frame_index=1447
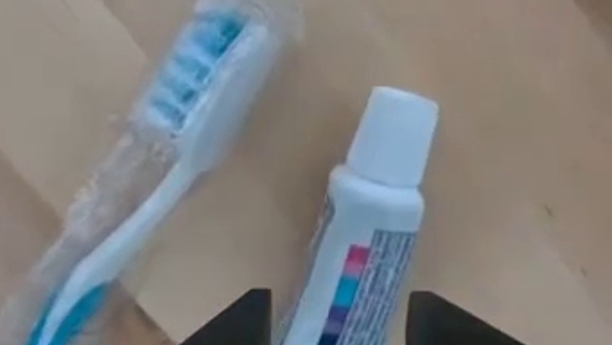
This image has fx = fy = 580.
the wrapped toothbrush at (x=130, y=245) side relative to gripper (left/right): left
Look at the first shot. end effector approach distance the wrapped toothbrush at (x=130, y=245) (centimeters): 3.2
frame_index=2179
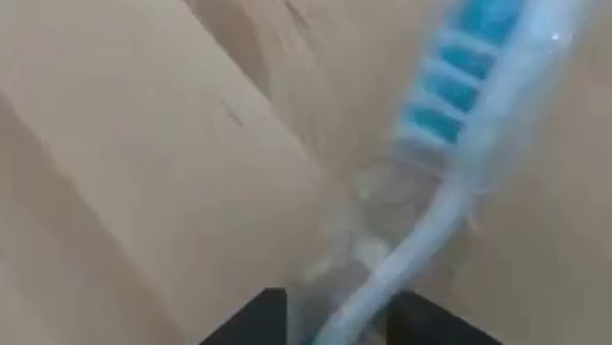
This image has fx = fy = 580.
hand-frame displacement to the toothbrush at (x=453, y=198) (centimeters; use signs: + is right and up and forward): 1.8, 2.2, 0.4
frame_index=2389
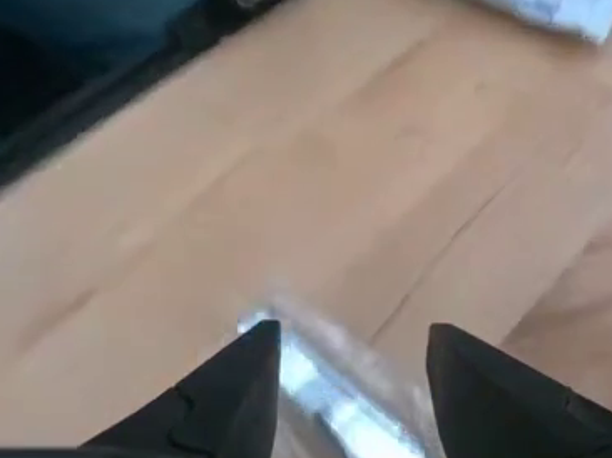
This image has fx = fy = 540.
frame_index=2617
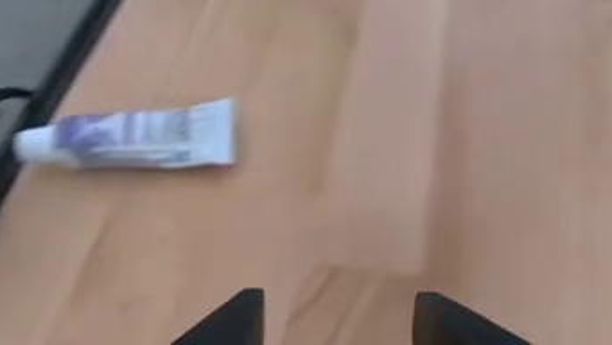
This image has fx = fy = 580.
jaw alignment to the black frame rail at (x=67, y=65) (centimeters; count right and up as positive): -14.1, 1.9
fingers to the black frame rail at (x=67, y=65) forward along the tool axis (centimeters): 24.0
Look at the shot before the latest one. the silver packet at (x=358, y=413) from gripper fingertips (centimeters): 3.5
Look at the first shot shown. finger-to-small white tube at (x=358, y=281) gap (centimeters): 2.3
